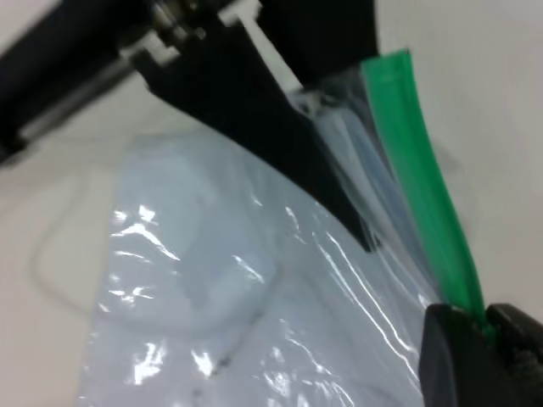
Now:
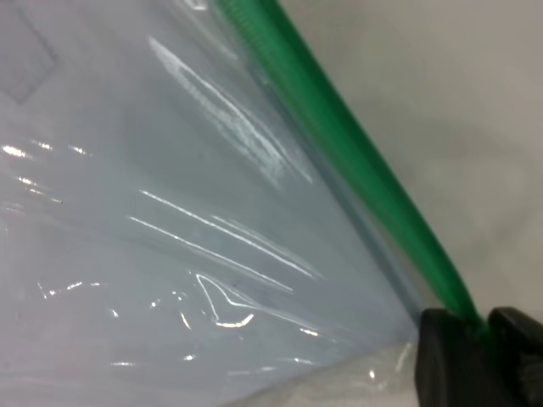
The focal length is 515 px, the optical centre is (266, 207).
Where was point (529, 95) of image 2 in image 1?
out of view
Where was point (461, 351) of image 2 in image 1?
on the gripper
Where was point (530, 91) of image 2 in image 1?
out of view
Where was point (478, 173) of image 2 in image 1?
out of view
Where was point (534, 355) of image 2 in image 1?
on the gripper
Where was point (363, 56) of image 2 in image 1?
out of view
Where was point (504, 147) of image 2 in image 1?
out of view
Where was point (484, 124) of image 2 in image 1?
out of view
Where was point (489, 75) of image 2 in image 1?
out of view
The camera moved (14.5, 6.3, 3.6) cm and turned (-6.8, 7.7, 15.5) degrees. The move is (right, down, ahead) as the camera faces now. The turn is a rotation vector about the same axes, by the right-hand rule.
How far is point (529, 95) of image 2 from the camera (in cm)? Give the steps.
Same point in image 1: out of view, so can't triangulate
Estimated depth ≈ 16.4 cm
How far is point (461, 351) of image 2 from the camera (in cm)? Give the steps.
Same point in image 1: it moves with the camera, so can't triangulate
Estimated depth ≈ 10.3 cm
